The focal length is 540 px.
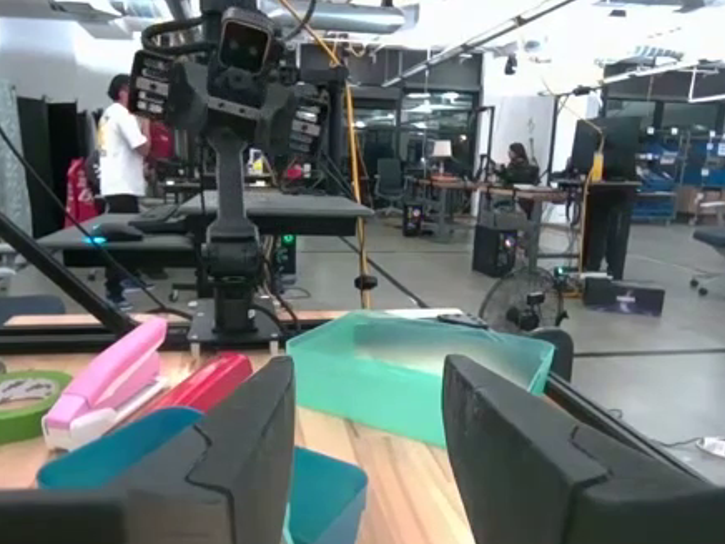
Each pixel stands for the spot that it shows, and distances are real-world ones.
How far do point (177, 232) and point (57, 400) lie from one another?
2.791ft

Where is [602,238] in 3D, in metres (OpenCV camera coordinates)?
(1.741, -0.240, 4.048)

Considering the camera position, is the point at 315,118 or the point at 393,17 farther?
the point at 393,17

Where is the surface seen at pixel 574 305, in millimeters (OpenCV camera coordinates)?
(1581, 252, 4146)

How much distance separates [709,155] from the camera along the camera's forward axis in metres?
5.536

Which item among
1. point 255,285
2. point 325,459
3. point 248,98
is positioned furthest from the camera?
point 255,285

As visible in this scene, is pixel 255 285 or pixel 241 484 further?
pixel 255 285

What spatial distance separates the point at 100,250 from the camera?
1.111m

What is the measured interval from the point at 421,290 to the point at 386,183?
6.302 ft

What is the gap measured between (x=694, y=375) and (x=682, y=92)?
12.157 ft

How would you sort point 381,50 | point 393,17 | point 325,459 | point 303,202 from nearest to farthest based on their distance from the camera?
point 325,459
point 303,202
point 393,17
point 381,50

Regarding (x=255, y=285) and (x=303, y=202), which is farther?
(x=303, y=202)

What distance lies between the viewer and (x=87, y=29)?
5.016 m

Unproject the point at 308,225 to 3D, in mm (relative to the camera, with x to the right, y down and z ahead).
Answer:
(-127, -107, 1237)

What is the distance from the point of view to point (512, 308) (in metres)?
2.817

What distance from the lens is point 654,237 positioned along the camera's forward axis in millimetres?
5721

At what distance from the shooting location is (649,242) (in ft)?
18.572

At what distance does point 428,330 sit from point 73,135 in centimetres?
540.9

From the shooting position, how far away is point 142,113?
1.568 ft

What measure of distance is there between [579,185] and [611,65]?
7.124 ft

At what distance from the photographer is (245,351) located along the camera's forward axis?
0.725m

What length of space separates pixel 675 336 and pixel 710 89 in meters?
3.211

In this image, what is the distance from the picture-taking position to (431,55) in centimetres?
551.2
